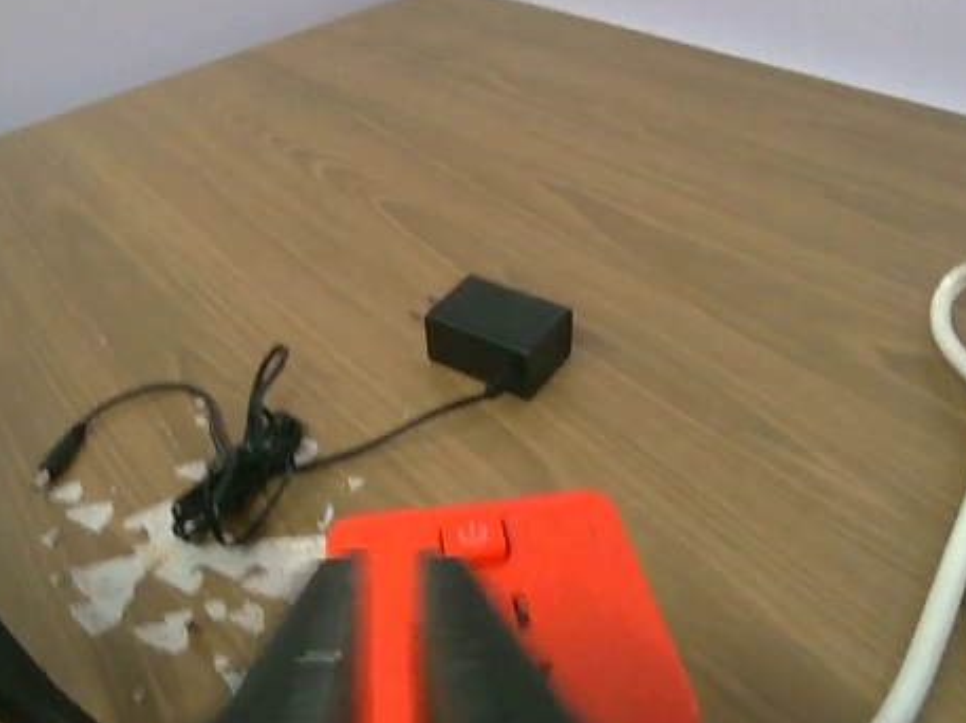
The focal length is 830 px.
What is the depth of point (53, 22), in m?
0.632
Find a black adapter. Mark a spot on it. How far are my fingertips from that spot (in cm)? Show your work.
Where the fingertips would meet: pixel (392, 605), depth ≈ 9.6 cm
Black adapter: pixel (504, 337), depth ≈ 31.3 cm
Forward = object depth - fingertip depth = 31.3 - 9.6 = 21.7 cm
Right of the fingertips ≈ 4.3 cm
Down from the fingertips ≈ -2.7 cm
Total distance = √(forward² + right² + down²) = √(21.7² + 4.3² + (-2.7)²) = 22.3 cm
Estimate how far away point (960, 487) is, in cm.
26.7
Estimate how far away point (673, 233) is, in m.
0.402
